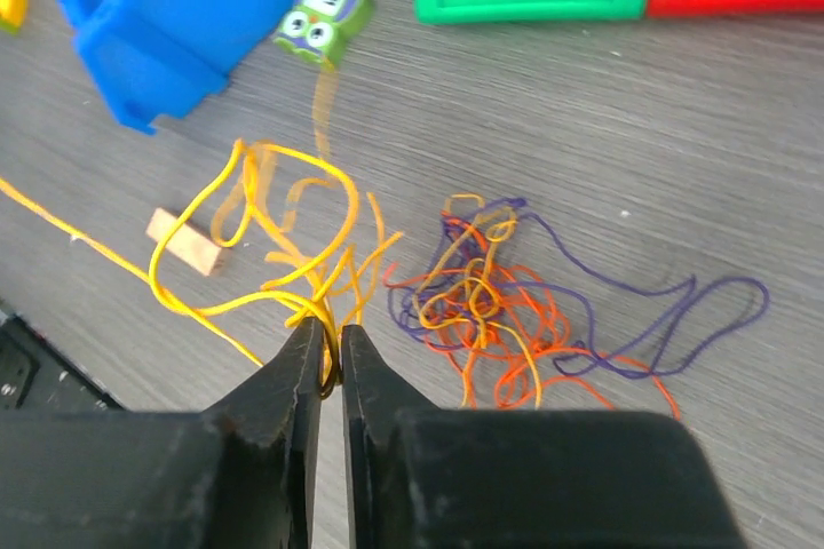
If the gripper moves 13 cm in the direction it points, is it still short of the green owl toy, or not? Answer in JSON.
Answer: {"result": true}
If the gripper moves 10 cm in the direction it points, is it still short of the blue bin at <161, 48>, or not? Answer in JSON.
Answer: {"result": true}
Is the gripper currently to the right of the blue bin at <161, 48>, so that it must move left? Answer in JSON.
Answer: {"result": true}
